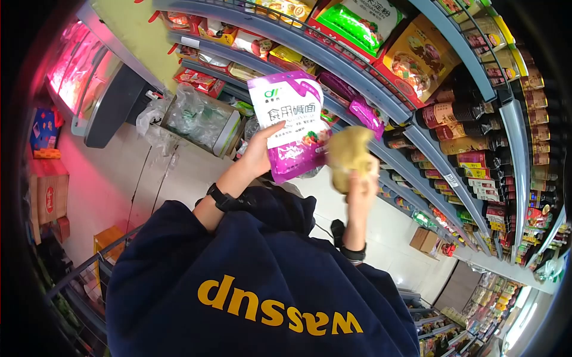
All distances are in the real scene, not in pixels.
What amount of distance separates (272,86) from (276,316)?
1.204 feet

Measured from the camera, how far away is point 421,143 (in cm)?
45.2

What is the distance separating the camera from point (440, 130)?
389mm

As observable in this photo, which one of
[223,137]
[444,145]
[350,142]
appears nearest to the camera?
[350,142]

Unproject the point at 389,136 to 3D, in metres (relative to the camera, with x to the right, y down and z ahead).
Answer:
(0.368, -0.191, 0.659)

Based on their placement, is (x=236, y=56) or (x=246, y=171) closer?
(x=246, y=171)

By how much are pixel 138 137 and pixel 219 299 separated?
4.996ft

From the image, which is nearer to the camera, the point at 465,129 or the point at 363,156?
the point at 363,156

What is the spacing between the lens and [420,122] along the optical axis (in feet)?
1.322

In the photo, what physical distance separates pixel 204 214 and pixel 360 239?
0.300m

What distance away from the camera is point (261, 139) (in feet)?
1.035

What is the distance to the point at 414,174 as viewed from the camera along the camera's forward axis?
779 mm

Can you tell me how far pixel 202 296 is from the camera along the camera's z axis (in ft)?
0.493

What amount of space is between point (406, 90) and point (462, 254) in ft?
9.568

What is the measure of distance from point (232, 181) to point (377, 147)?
0.608 meters

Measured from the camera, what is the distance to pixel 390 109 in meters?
0.411

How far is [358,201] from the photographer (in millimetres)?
289

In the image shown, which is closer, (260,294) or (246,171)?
(260,294)

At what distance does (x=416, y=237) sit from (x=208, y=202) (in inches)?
85.07

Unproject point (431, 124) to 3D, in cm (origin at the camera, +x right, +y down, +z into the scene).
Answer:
(35.0, -15.9, 37.1)

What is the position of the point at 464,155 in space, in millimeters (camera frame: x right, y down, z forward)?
(526, -91, 398)

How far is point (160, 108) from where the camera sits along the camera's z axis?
0.841 metres

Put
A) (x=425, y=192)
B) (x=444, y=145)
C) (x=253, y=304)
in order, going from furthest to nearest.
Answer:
1. (x=425, y=192)
2. (x=444, y=145)
3. (x=253, y=304)
